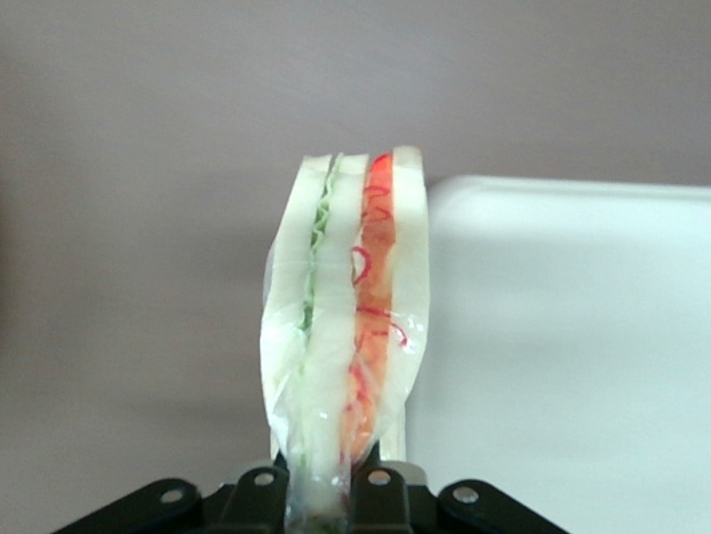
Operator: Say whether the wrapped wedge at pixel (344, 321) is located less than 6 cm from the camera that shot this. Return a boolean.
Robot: false
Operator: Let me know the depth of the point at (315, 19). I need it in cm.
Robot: 26.8 cm
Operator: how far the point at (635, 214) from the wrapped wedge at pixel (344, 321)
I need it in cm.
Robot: 20.9 cm
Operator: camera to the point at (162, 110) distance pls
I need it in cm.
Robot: 28.0 cm
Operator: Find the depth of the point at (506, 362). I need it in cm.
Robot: 29.8 cm
